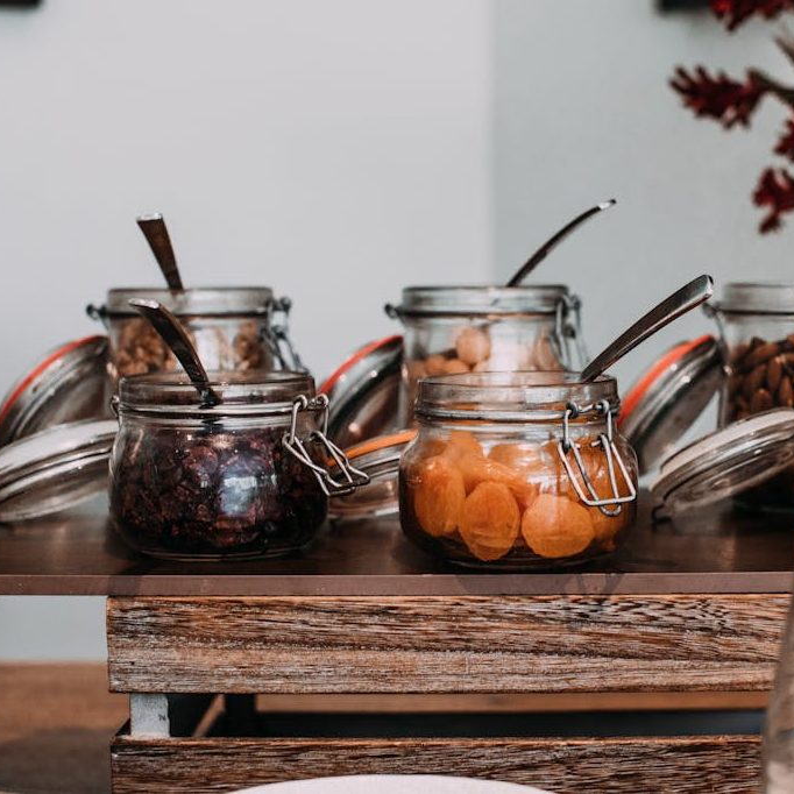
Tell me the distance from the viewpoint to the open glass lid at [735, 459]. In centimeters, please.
93 cm.
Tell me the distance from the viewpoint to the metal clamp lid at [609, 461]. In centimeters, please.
85 cm.
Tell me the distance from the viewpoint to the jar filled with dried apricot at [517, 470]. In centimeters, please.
84 cm.
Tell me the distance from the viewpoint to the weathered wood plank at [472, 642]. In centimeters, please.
86 cm.
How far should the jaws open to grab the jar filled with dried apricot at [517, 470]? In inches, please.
4 in.
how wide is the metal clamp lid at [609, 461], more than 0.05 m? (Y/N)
N.
